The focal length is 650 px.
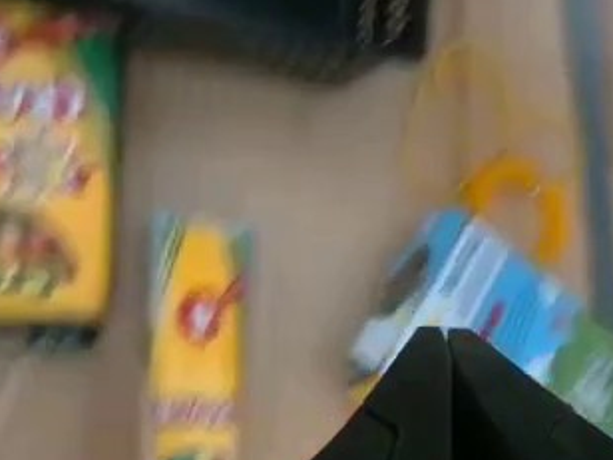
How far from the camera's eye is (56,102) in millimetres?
209

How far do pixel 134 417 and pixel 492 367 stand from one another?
0.513 ft

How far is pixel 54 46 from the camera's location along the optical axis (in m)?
0.213

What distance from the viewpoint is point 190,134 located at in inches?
9.50

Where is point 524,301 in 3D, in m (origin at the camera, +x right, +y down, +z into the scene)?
(0.079, 0.026, 0.226)

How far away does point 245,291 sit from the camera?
0.231 metres

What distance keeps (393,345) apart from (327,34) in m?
0.130

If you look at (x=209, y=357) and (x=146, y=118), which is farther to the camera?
(x=146, y=118)

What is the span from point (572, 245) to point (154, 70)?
18.3cm

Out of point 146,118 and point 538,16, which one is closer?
point 146,118

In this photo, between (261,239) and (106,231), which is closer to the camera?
(106,231)

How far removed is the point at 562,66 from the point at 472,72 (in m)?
0.050

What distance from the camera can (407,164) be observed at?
26.0cm

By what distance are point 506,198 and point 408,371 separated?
19.8 cm

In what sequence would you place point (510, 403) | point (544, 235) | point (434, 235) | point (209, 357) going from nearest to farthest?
point (510, 403)
point (209, 357)
point (434, 235)
point (544, 235)

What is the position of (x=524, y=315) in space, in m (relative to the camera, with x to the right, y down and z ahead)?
(0.078, 0.031, 0.224)

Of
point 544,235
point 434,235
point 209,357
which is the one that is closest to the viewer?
point 209,357

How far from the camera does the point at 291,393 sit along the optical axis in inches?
8.95

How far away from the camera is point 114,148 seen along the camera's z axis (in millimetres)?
214

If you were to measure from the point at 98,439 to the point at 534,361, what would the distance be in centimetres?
14.6

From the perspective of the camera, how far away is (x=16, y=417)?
20.6 cm

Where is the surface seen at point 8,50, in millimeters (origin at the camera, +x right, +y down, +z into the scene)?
(-89, -54, 208)

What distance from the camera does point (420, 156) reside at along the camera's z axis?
0.862ft
